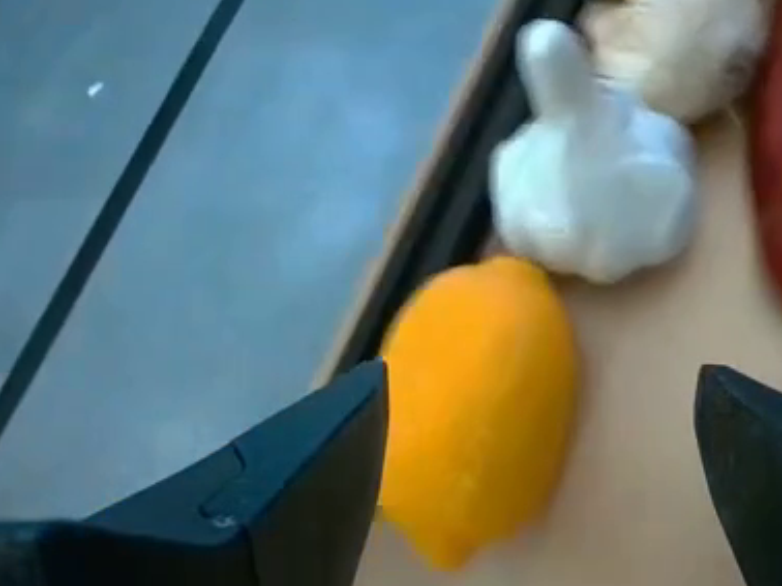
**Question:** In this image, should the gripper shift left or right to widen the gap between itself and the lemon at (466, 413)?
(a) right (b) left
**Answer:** a

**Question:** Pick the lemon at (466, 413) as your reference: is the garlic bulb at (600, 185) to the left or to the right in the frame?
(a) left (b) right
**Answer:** b

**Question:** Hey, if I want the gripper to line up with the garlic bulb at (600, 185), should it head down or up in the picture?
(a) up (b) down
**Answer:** a

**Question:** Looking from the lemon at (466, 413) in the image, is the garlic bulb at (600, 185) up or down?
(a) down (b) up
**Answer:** b

